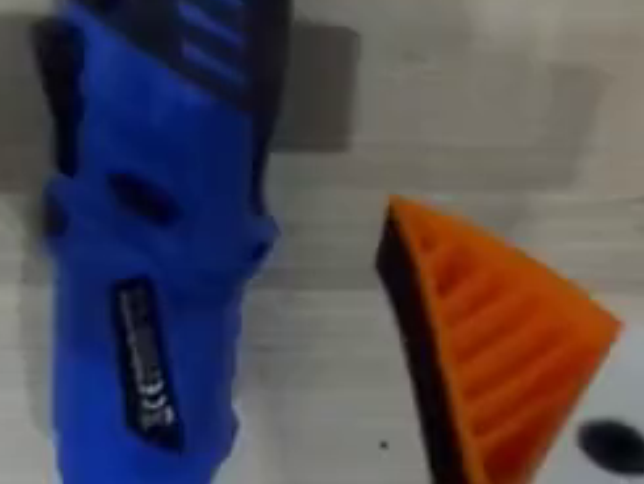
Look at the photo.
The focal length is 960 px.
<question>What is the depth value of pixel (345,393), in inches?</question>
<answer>Around 12in.</answer>
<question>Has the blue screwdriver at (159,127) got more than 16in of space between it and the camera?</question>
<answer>no</answer>
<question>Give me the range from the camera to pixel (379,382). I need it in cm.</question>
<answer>About 30cm from the camera.</answer>
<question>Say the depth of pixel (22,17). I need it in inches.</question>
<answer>Pixel (22,17) sits about 9in away.</answer>
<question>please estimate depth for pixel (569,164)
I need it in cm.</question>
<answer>It's roughly 27cm from the lens.</answer>
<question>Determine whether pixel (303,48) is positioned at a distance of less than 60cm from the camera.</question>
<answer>yes</answer>
